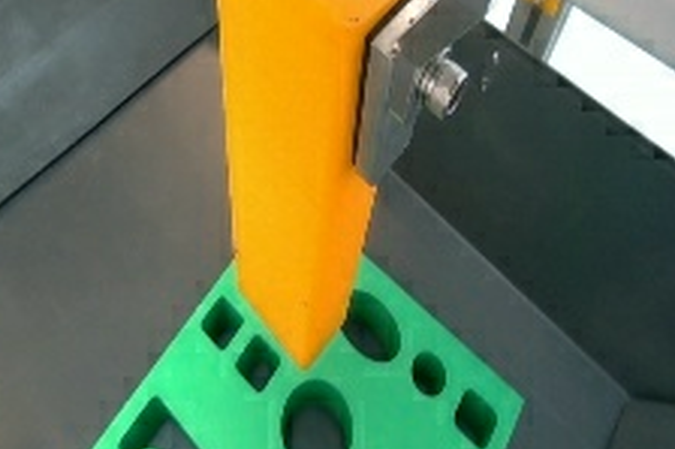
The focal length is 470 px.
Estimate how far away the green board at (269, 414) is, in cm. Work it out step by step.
Physical span ≈ 29.5 cm
Opposite edges: (119, 414), (516, 414)
Span in the image = 516 - 119 = 397 px
Distance = focal length * physical span / span in the image = 470 * 29.5 / 397 = 34.9 cm
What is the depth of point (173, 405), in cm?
35.2
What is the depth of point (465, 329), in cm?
42.5
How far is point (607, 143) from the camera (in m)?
0.347
